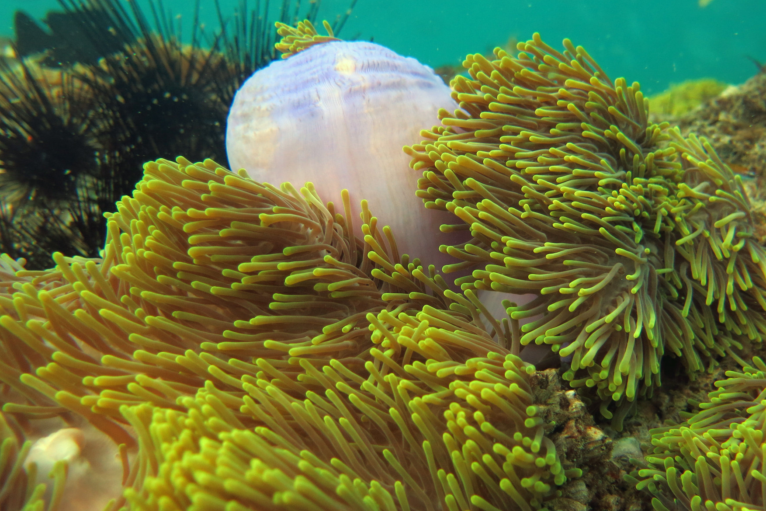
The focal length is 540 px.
Quick one: depth of the yellow anemone cluster seen at (597, 220)?
28.7 cm
